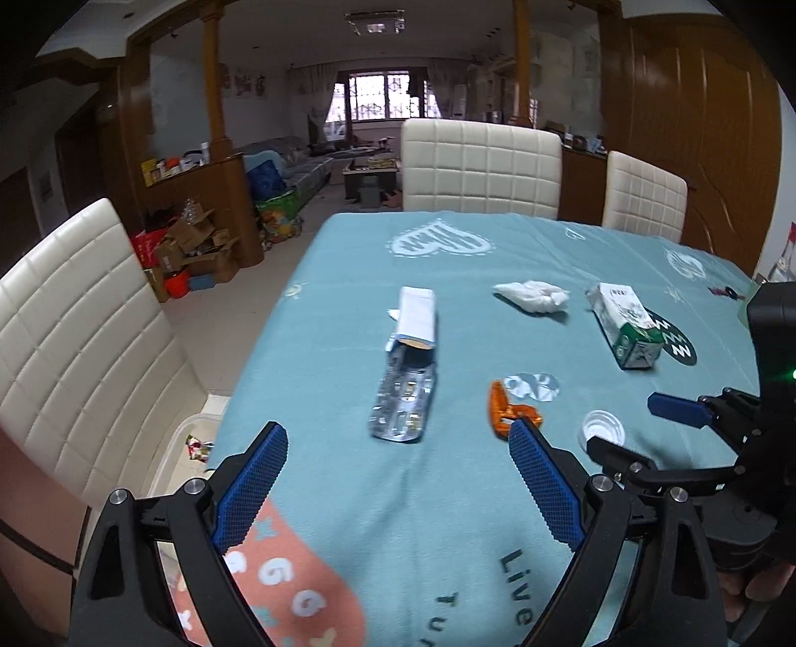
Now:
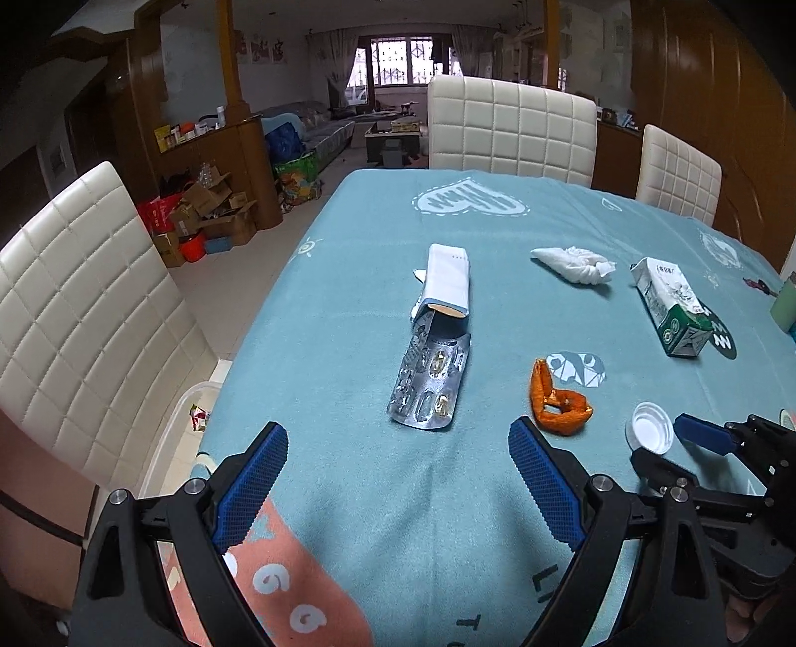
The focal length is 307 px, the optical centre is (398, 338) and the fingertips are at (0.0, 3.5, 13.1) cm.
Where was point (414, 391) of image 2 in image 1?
[390, 411]
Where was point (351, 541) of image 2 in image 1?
[343, 533]
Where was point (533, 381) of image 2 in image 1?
[491, 399]
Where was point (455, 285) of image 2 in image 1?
[423, 322]
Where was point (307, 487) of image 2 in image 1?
[302, 492]
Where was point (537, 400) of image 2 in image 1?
[494, 414]
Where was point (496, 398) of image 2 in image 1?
[461, 414]
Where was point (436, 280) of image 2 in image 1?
[407, 319]
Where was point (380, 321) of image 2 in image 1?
[360, 354]
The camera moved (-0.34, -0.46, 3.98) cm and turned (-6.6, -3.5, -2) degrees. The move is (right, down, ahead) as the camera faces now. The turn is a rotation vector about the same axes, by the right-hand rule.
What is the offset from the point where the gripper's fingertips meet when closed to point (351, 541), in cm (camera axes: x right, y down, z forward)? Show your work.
In image 1: (343, 533)
Lens distortion: large, but it mostly cancels out here
Corrected for the turn = (343, 533) rotated by (6.6, 3.5, 2) degrees = (359, 484)
Shift in y = 484 - 541 = -57 px
Pixels from centre = 484 - 338 = 146 px
Depth = (focal length * move down - pixels from centre * move ahead) / shift = (307 * (-0.46) - 146 * 3.98) / (-57) = (-141.22 - 581.08) / (-57) = -722.3 / (-57) = 12.7 cm
Right of the camera ≈ -2.3 cm
Down from the camera ≈ 10.1 cm
Offset = (right, down, depth) - fingertips = (-2.3, 10.1, 12.7) - (0.0, 3.5, 13.1) = (-2.3, 6.6, -0.4) cm
Would the fingertips close on that exact spot? no
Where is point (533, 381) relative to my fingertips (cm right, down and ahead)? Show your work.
In image 1: (491, 399)
Lens distortion: too large to triangulate
Estimated depth ≈ 17.7 cm
Right of the camera ≈ 8.4 cm
Down from the camera ≈ 2.7 cm
Offset = (right, down, depth) - fingertips = (8.4, 2.7, 17.7) - (0.0, 3.5, 13.1) = (8.4, -0.8, 4.6) cm
Would the fingertips close on that exact spot? no
